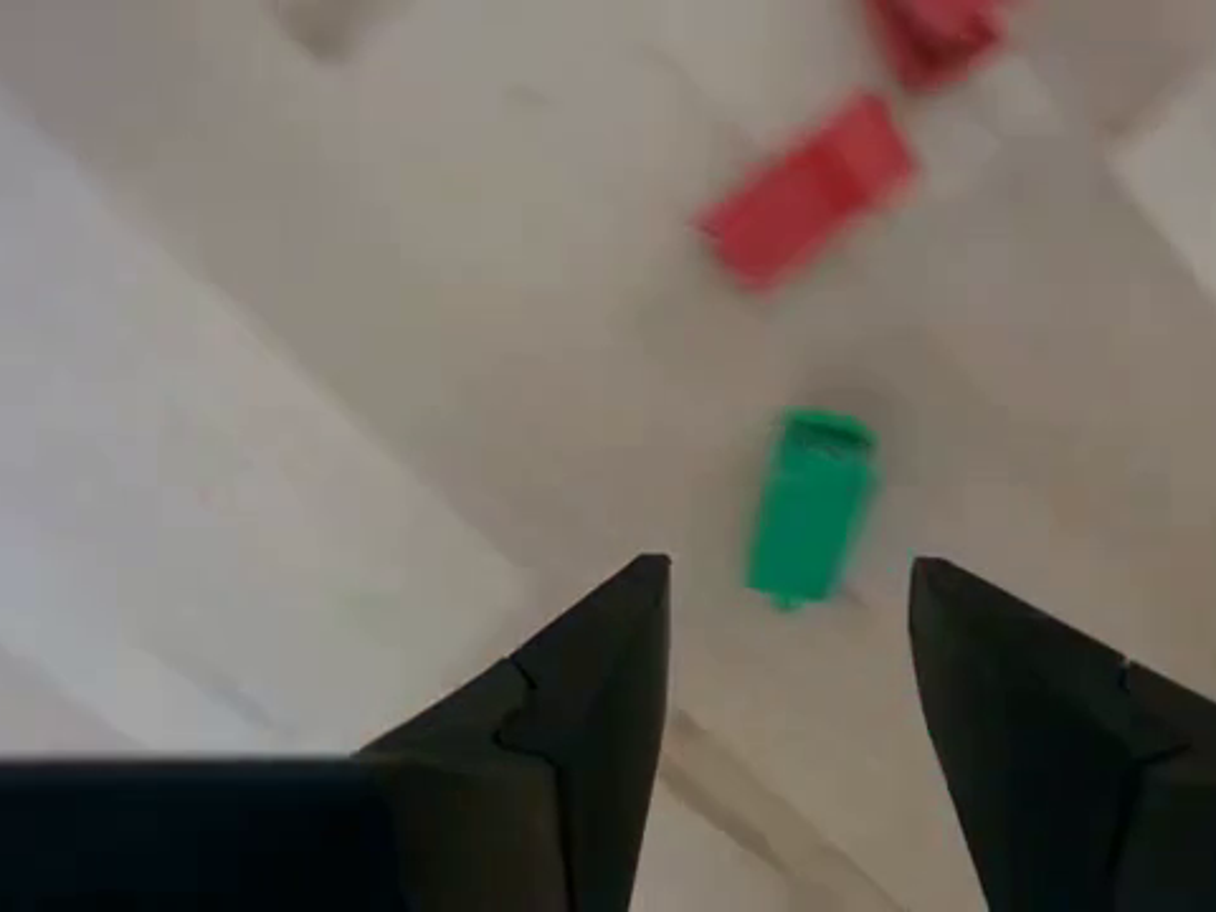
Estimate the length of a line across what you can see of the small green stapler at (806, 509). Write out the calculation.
Actual span ≈ 2.0 cm
Edge pixels: (760, 494), (861, 527)
Span in pixels = √((861 - 760)² + (527 - 494)²) = 106 px
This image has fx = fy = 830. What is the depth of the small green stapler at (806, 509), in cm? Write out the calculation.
Distance from the camera = focal length · actual span / span in pixels = 830 · 2.0 / 106 = 15.7 cm
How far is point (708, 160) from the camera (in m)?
0.150
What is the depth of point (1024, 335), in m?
0.156
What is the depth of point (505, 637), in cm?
17.0
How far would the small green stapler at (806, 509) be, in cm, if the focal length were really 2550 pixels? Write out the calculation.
Distance from the camera = focal length · actual span / span in pixels = 2550 · 2.0 / 106 = 48.1 cm
